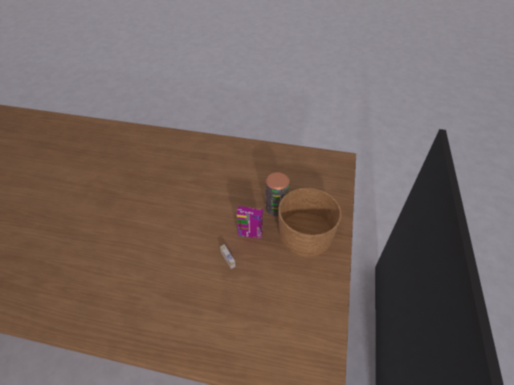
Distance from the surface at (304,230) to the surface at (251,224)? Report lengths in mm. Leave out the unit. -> 159
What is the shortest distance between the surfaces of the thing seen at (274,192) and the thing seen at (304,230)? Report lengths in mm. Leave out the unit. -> 10
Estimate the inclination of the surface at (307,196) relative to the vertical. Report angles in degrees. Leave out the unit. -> 4
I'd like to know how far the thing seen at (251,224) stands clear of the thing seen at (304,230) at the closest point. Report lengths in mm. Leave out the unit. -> 41
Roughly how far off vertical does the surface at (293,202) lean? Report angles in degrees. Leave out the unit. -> 4
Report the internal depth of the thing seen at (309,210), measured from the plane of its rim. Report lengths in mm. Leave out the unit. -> 95
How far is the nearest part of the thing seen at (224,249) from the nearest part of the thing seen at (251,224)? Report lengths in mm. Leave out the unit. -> 59
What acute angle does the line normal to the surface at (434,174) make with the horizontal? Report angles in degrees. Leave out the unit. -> 0
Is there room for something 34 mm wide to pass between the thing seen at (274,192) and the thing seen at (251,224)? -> yep
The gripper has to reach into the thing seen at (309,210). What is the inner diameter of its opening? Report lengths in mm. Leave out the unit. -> 155
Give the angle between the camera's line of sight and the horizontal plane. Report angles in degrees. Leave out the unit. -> 47
